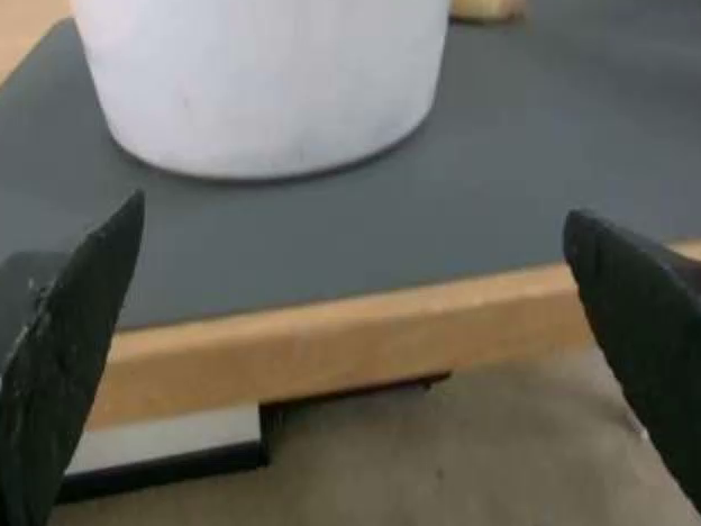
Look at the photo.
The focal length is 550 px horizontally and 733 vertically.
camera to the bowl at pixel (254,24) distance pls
20.5 centimeters.

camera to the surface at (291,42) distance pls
21.2 centimeters.

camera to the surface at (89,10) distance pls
22.5 centimeters.

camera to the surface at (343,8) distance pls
21.3 centimeters.

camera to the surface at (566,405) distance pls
128.1 centimeters.

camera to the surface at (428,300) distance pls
19.8 centimeters.

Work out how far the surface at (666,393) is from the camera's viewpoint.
9.9 centimeters.

